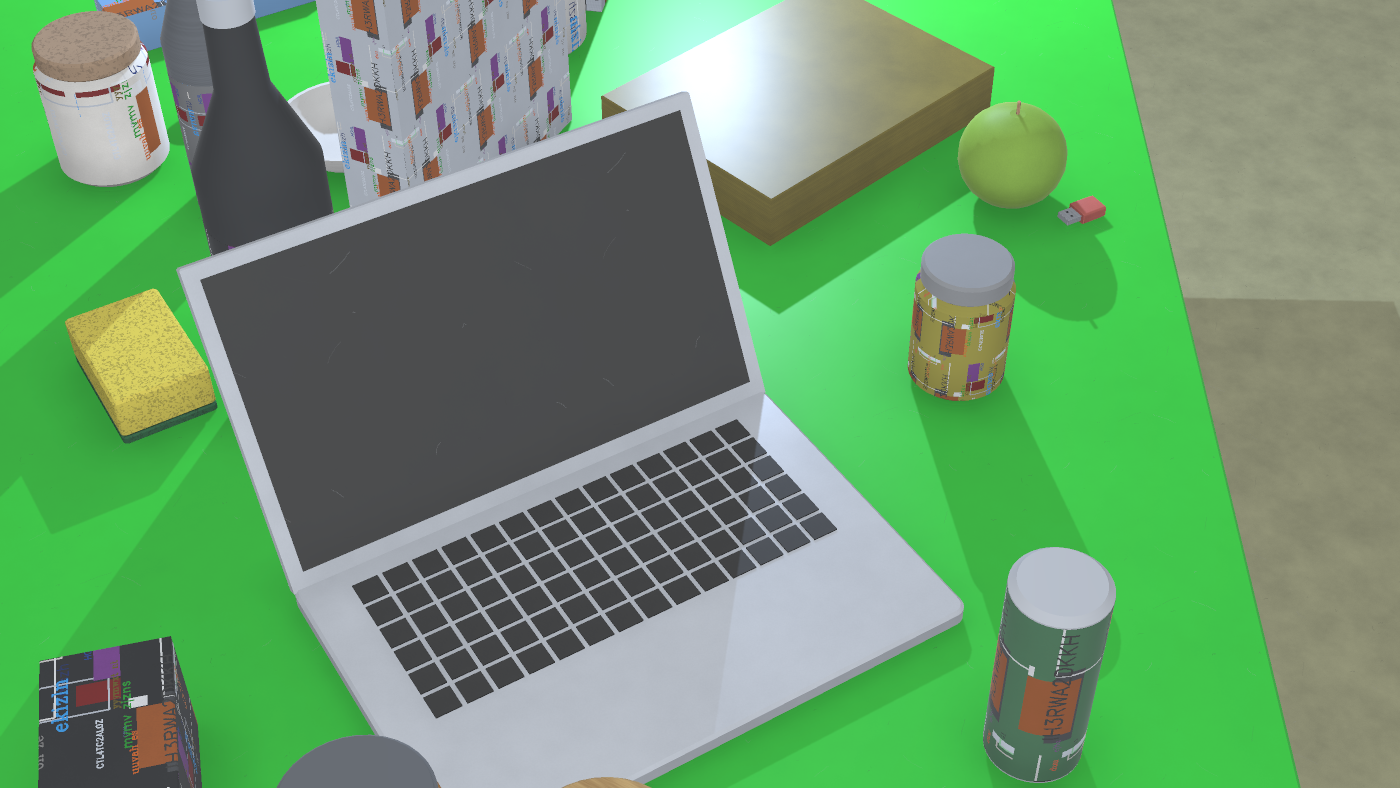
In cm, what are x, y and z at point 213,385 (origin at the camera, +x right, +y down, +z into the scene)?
(-31.8, -0.6, 122.6)

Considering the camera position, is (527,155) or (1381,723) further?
(1381,723)

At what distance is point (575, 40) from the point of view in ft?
4.93

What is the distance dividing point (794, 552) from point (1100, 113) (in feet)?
1.74

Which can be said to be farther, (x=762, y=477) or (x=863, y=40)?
(x=863, y=40)

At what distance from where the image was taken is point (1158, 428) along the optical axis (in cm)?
119.1

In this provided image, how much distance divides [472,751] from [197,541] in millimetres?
244

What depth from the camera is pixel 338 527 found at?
1084mm

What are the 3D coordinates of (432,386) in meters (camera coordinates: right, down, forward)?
(-0.156, -0.004, 1.095)

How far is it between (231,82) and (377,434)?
214mm

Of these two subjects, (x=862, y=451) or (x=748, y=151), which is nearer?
(x=862, y=451)

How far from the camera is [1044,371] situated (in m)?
1.23

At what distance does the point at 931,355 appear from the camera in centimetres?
118.6

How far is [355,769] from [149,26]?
872 millimetres

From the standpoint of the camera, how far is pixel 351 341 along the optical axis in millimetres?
1067

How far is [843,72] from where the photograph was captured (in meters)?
1.42

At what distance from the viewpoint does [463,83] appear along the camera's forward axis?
127.7cm
